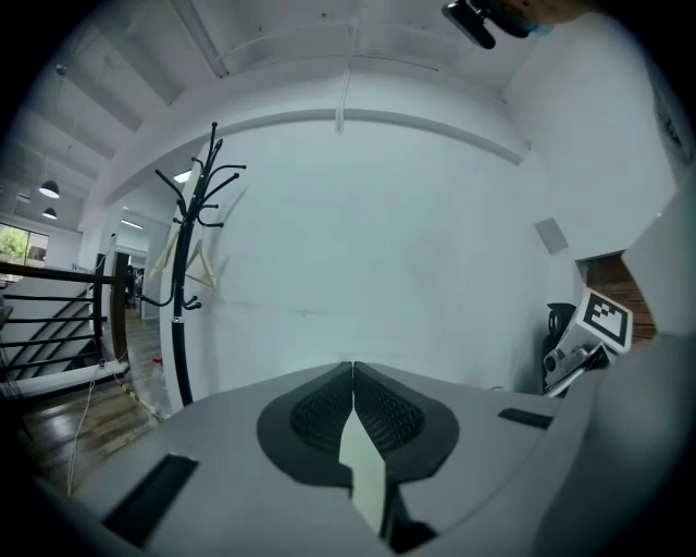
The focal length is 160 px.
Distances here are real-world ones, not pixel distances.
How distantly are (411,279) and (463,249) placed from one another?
0.299m

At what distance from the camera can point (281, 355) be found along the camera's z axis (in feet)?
2.068

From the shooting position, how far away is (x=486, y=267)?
0.647 metres

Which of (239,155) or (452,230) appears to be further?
(239,155)

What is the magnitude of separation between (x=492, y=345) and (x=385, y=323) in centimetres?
55.7

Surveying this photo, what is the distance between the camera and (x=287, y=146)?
2.396ft

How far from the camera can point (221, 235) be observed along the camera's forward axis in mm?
691

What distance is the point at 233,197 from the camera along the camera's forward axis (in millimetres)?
709

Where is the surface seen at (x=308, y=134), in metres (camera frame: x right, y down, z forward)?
(-0.235, -0.823, 0.736)

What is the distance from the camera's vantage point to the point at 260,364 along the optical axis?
0.628 meters

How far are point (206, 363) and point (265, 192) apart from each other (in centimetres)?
93.4

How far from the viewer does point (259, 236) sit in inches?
26.85

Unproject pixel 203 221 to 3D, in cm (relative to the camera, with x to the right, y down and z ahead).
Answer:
(-80.6, -32.3, 70.4)

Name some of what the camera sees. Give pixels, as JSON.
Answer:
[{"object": "black coat rack", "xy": [190, 239]}]

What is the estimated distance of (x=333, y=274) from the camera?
25.83 inches

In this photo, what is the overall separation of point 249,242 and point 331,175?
1.616 ft

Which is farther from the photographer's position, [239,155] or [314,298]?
[239,155]
